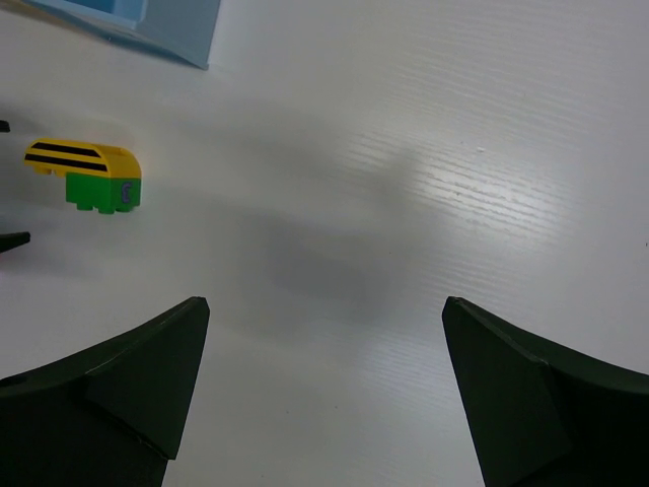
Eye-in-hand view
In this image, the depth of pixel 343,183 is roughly 26 cm.
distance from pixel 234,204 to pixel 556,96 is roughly 21 cm
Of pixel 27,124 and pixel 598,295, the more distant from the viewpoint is pixel 27,124.
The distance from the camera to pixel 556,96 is 23 cm.
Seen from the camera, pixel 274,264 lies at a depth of 27 cm.
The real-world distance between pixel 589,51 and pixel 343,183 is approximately 16 cm.
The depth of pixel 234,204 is 27 cm.
